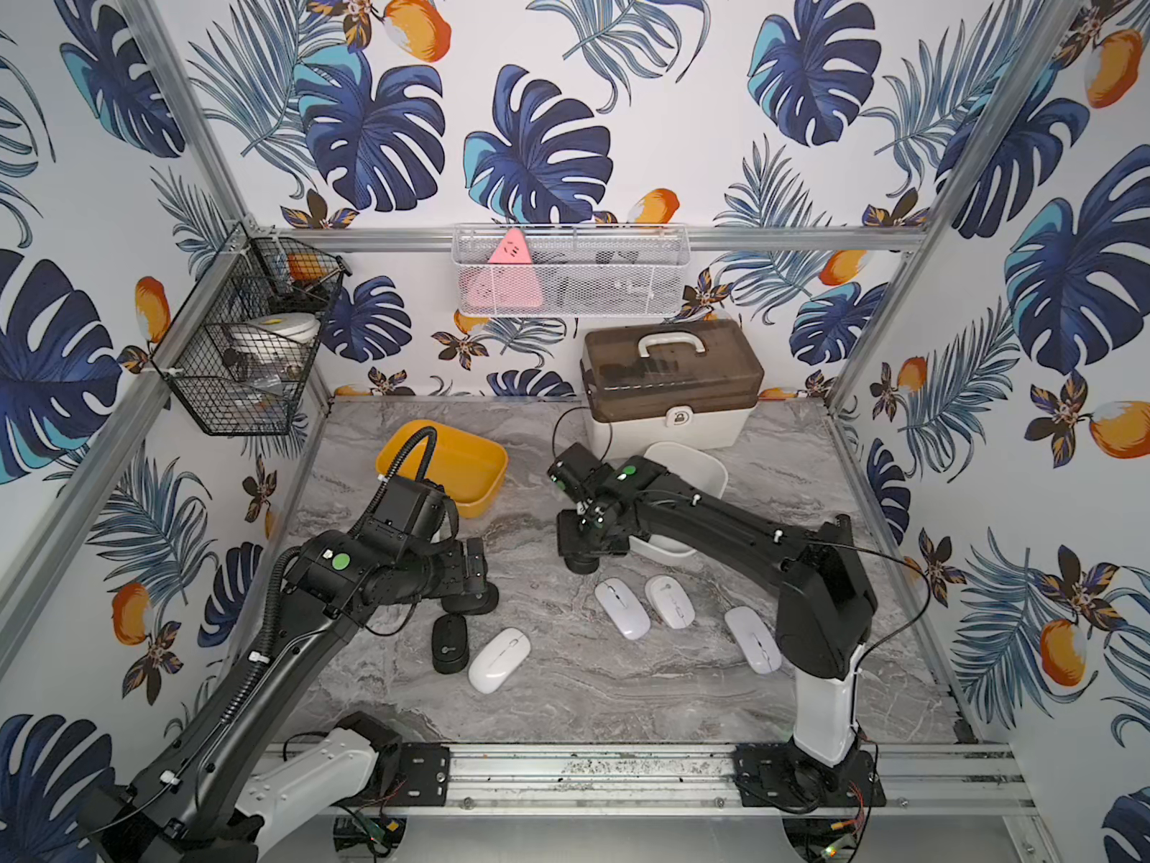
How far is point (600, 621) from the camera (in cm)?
90.7
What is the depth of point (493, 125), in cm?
82.0
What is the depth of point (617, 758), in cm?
78.7
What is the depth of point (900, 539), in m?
1.045
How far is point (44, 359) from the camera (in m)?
0.578
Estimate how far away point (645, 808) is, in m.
0.749
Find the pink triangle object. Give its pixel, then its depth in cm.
(509, 281), 88.7 cm
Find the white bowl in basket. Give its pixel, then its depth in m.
(274, 334), 0.808 m
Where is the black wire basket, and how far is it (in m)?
(241, 344), 0.818 m
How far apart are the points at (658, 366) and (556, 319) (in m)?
0.256
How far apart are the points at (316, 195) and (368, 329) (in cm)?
28.0
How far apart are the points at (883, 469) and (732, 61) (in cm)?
79.8
